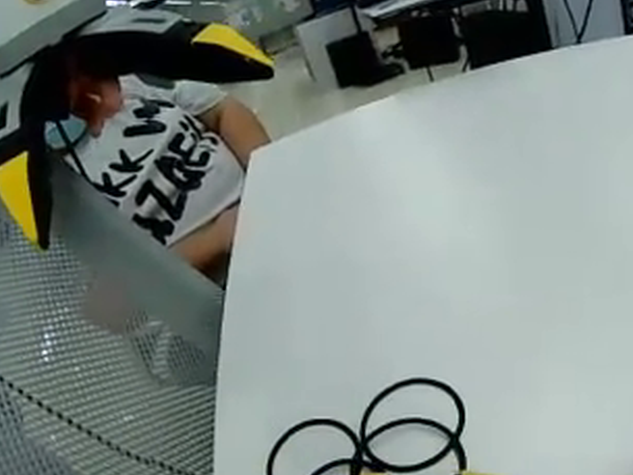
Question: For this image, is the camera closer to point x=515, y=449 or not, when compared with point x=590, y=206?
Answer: Yes

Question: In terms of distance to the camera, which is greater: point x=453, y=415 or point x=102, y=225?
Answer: Farther: point x=102, y=225

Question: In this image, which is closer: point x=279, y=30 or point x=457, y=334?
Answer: I'd say point x=457, y=334.

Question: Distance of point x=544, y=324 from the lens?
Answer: The depth is 6.7 in.

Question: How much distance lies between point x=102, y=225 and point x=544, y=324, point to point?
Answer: Somewhere around 10.5 in.

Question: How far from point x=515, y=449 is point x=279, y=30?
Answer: Around 225.0 in.

